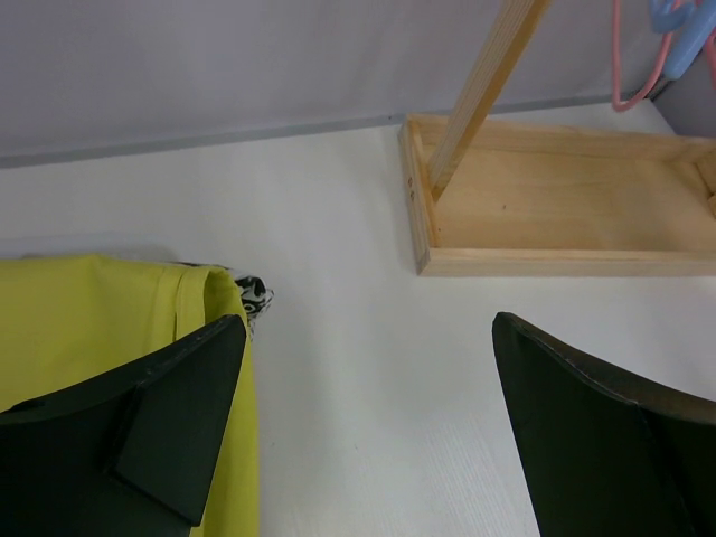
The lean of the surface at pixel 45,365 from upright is 80°.
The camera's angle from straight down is 28°.
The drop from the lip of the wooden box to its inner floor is 4.5 cm.
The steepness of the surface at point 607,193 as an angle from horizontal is 0°.
